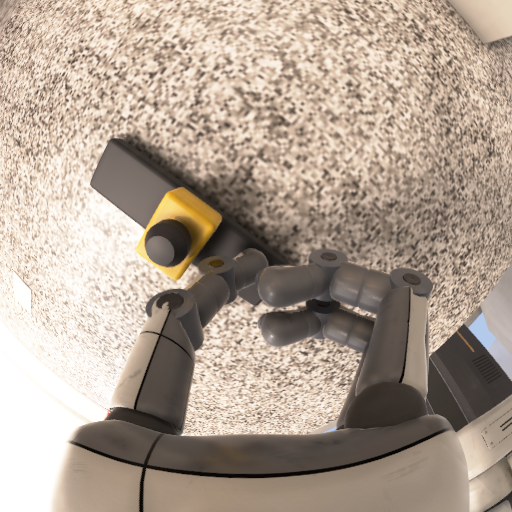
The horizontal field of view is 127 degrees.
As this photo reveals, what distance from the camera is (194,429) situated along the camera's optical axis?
259 millimetres

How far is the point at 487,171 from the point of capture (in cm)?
11.4

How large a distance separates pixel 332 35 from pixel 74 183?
0.668ft

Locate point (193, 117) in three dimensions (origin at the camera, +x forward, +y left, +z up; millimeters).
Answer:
(116, 37, 81)

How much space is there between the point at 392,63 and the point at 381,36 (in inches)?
0.85

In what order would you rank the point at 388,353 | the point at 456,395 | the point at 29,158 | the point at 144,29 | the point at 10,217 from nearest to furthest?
1. the point at 388,353
2. the point at 144,29
3. the point at 29,158
4. the point at 10,217
5. the point at 456,395

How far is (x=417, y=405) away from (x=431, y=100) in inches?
6.95

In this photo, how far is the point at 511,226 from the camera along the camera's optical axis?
0.426ft

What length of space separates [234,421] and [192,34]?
376mm

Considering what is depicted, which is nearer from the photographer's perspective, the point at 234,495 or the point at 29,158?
the point at 234,495

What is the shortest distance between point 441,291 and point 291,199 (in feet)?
0.526

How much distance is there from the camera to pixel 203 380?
0.672 feet

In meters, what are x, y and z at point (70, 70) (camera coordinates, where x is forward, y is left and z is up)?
(0.093, 0.140, 0.140)

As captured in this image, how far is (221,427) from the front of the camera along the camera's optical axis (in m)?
0.251

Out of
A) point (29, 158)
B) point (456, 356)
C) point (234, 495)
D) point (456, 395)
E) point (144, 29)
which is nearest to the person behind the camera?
point (234, 495)

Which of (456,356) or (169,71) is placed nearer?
(169,71)

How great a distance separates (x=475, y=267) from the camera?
0.488 ft

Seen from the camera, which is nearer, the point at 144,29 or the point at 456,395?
the point at 144,29

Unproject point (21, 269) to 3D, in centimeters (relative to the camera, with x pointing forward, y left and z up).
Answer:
(16.4, 26.2, -1.5)

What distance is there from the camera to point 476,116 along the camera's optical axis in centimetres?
9.8

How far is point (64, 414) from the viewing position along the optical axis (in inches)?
77.58

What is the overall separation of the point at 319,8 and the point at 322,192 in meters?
0.128

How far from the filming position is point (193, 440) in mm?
31
